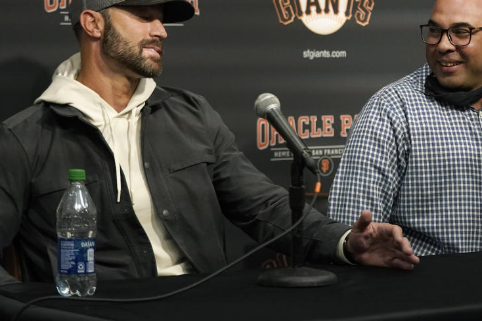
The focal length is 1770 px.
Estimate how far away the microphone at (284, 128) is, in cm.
343.0
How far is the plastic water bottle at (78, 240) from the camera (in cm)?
341.0
